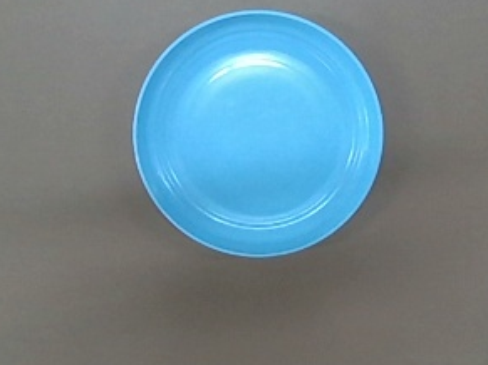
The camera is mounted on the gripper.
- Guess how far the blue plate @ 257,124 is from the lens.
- 53.3 centimetres
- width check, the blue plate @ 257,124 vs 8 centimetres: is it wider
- Yes
